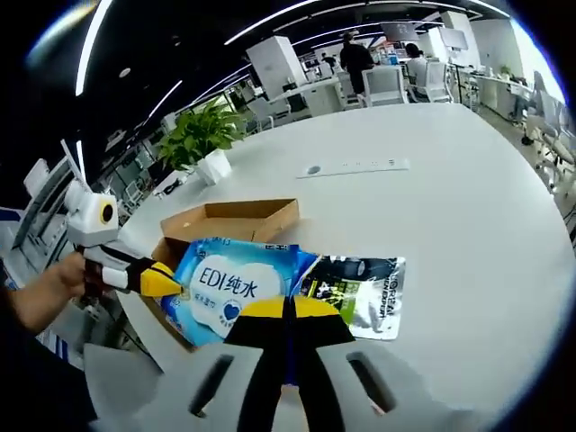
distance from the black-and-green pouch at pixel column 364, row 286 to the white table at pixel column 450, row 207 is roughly 218mm
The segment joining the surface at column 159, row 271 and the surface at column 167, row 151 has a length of 635mm.
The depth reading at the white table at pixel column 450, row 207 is 250mm.
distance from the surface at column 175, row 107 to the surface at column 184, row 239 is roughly 7005mm
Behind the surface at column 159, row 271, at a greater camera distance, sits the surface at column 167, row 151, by 439mm.
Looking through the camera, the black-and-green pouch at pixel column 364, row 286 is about 235mm away.
